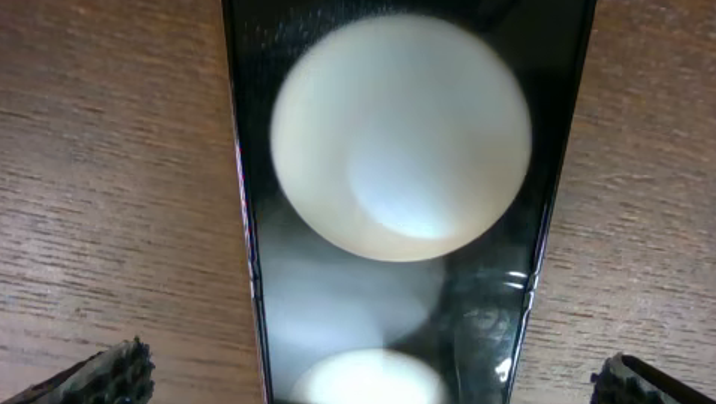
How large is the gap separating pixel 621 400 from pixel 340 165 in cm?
7.4

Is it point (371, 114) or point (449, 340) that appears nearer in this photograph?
point (371, 114)

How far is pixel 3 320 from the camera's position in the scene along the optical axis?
14.5 cm

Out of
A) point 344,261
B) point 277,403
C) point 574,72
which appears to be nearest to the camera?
point 574,72

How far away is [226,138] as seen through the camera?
0.378 feet

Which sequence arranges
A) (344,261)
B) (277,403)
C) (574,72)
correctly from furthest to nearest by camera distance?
(277,403) > (344,261) > (574,72)

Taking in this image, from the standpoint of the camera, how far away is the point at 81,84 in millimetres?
113

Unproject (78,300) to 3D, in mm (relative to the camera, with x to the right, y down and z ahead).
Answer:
(-78, 28, 140)

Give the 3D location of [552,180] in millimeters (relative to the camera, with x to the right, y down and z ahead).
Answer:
(44, -5, 107)

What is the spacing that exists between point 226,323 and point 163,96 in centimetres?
6.5

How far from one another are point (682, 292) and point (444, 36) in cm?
9.4

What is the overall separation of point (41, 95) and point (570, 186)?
12.5 cm

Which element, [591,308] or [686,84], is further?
[591,308]

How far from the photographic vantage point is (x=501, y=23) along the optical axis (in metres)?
0.09

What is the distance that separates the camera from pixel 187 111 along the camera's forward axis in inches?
4.46

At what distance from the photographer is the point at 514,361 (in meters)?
0.13

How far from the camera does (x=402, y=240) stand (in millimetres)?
115

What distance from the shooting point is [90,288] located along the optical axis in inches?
5.41

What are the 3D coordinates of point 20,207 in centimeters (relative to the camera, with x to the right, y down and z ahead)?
(-8.6, 0.1, 12.8)

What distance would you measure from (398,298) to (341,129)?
0.151 feet

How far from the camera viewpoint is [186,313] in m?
0.14

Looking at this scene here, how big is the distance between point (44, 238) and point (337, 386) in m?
0.09

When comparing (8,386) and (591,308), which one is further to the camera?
(8,386)
